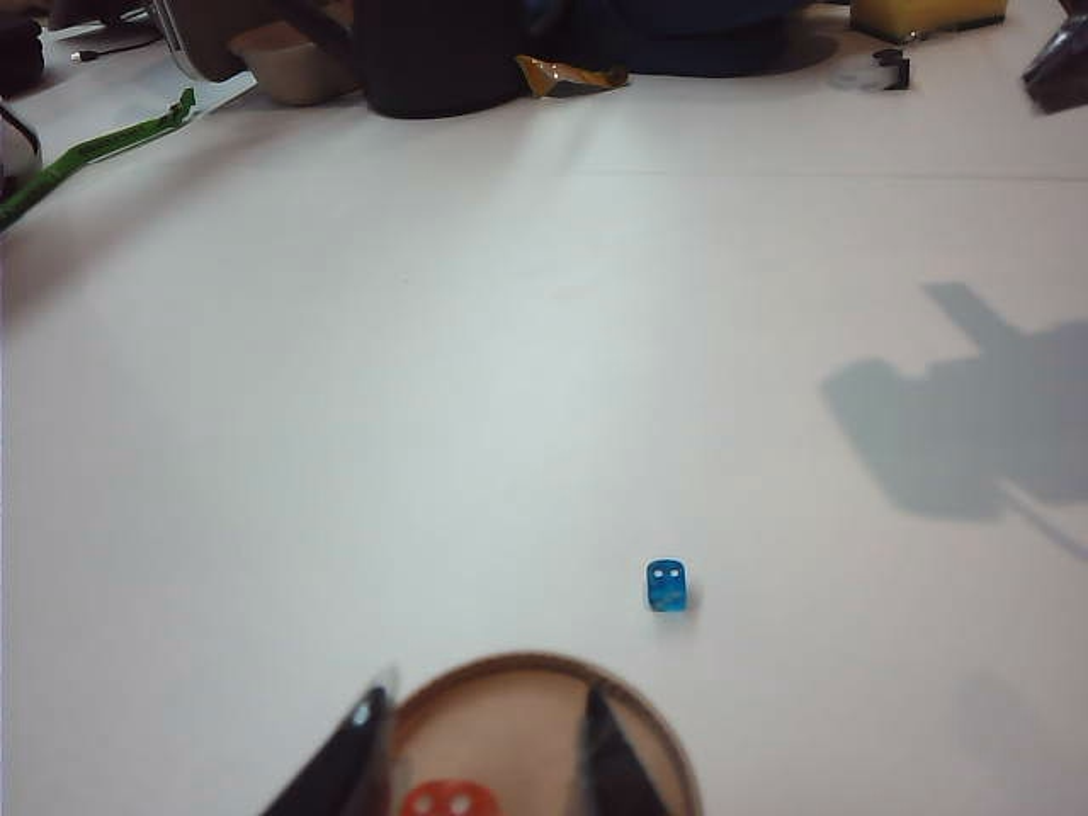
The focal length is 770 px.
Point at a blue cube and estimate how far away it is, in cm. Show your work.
Location: (667, 578)
Edges: (666, 560), (666, 611)
Size in the image = 611 - 560 = 51 px
Real size ≈ 1.5 cm
Depth = focal length · real size / size in the image = 770 · 1.5 / 51 = 22.6 cm
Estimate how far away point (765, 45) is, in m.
0.595
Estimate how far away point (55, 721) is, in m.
0.233
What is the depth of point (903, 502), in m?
0.263
